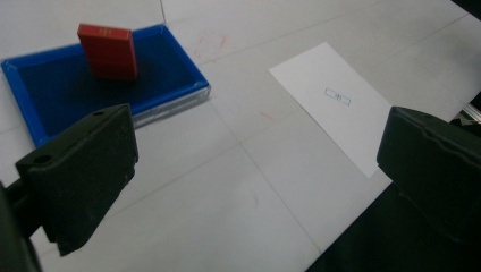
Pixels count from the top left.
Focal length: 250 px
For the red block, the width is three centimetres.
